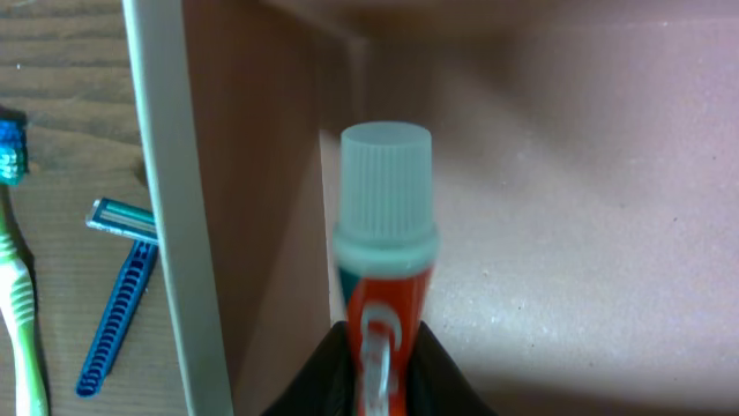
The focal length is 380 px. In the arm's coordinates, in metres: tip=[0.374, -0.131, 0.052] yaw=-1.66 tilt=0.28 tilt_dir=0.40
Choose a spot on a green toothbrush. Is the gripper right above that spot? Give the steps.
Green toothbrush: pixel (16, 284)
Where the gripper would land: (389, 261)
Gap right in the picture ≈ -0.179 m
Gap up in the picture ≈ -0.022 m
Picture right, in the arm's axes = (cos(yaw), sin(yaw)) = (cos(-1.66), sin(-1.66)) = (-0.089, -0.996)
Picture up, in the arm's axes = (-sin(yaw), cos(yaw)) = (0.996, -0.089)
Move = gap right × picture right + gap up × picture up = -0.179 × (-0.089, -0.996) + (-0.022) × (0.996, -0.089) = (-0.006, 0.180) m
Goal = tip + move = (0.374, -0.131) + (-0.006, 0.180) = (0.368, 0.049) m
Distance to move = √((-0.006)² + 0.180²) = 0.180 m
Lined up (within 0.02 m)? 0.180 ≥ 0.02, so no
